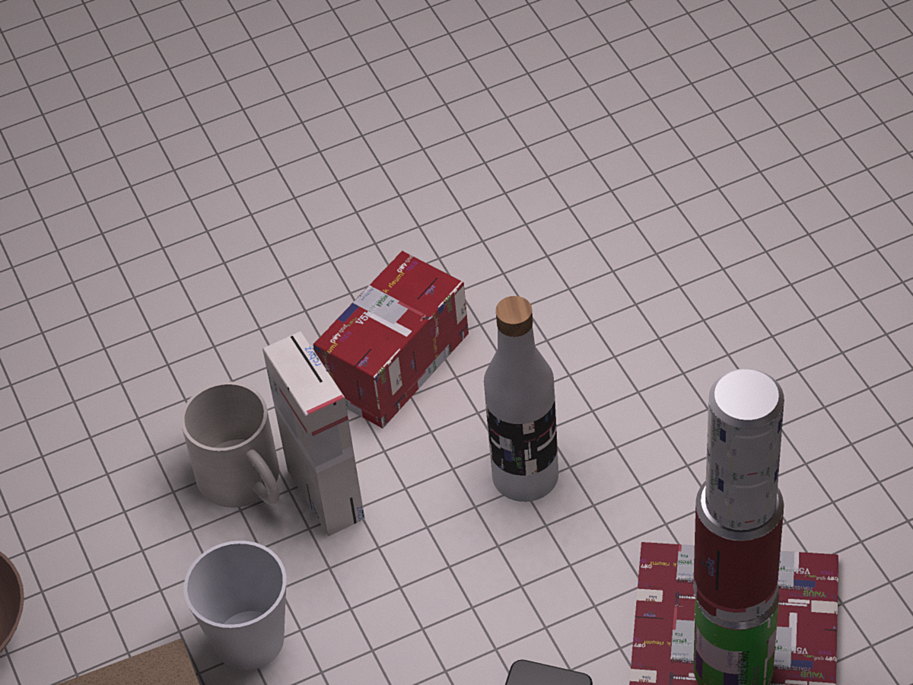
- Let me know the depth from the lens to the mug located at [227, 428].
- 2.09 m
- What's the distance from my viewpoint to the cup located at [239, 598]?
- 1.98 m
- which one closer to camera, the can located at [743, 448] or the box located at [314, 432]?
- the can
